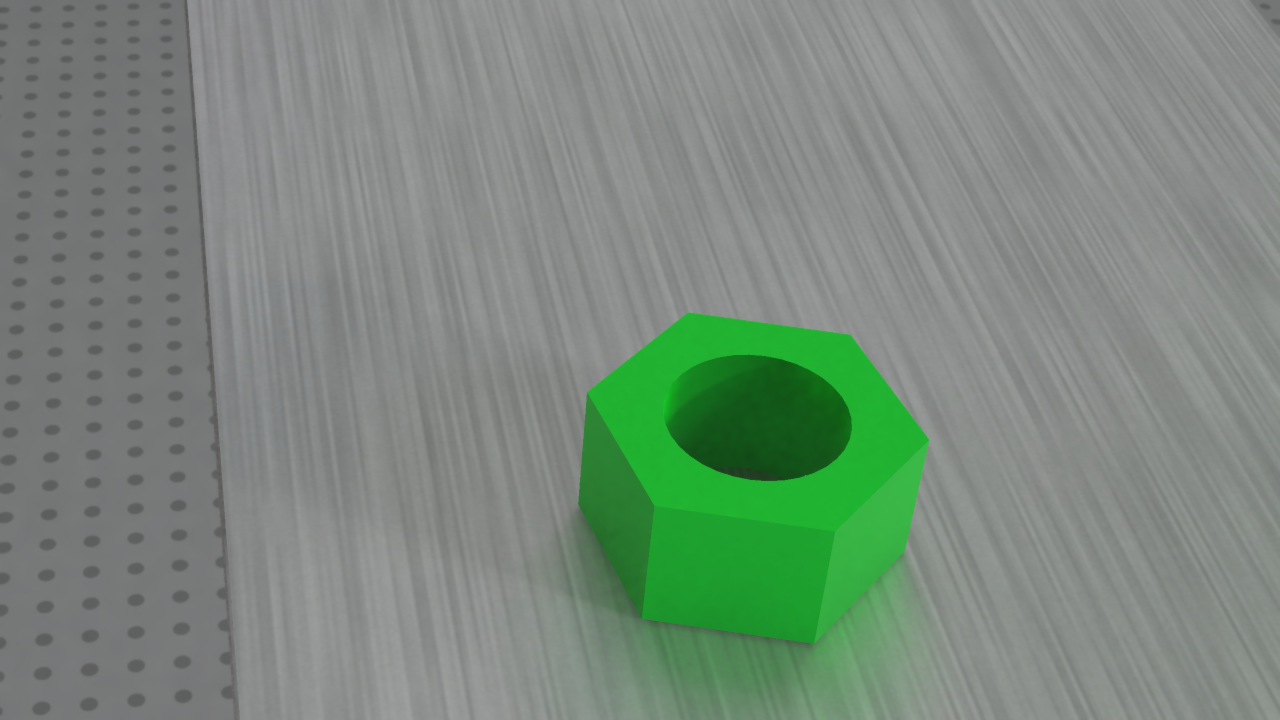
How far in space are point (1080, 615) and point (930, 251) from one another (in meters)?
0.079

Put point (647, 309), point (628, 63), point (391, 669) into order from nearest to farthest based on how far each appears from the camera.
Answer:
1. point (391, 669)
2. point (647, 309)
3. point (628, 63)

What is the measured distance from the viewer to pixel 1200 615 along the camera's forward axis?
0.928ft

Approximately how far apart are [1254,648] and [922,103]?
129 mm

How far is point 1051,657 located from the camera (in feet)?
0.902

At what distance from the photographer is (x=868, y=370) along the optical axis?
28.4 cm

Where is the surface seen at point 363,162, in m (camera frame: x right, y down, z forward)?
(-0.045, -0.032, 0.347)

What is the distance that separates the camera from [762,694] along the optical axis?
0.266m

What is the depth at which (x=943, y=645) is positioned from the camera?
0.903 feet

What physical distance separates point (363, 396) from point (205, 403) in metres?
1.963

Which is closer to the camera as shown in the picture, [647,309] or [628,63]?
[647,309]

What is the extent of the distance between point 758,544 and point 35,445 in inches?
78.47

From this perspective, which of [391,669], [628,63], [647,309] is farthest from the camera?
[628,63]

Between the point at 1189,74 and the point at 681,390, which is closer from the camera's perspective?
the point at 681,390

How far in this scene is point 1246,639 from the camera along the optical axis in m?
0.280

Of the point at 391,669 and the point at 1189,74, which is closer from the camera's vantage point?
the point at 391,669

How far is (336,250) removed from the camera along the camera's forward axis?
1.078 ft

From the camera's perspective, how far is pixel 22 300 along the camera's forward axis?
232.8 cm

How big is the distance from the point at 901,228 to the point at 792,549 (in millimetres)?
95

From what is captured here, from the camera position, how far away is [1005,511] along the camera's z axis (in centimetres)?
29.5

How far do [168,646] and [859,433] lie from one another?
1.771 metres

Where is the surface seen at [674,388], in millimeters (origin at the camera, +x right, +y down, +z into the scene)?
(5, 4, 281)

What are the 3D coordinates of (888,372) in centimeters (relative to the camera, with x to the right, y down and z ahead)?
(3.7, 0.2, 31.6)
